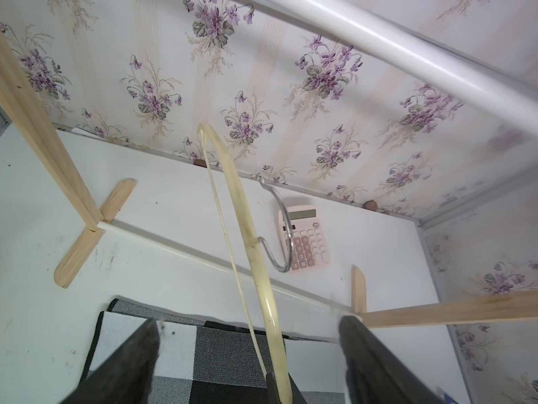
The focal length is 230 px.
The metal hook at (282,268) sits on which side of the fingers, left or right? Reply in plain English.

My answer: right.

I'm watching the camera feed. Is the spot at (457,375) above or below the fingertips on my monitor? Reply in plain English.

The spot at (457,375) appears below the fingertips in the photo.

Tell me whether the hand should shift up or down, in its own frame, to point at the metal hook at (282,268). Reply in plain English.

Move down.

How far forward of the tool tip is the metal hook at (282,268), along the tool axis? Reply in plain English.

That'd be 0.337 m.

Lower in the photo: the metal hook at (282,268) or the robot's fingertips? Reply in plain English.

In the photo, the robot's fingertips appear lower than the metal hook at (282,268).

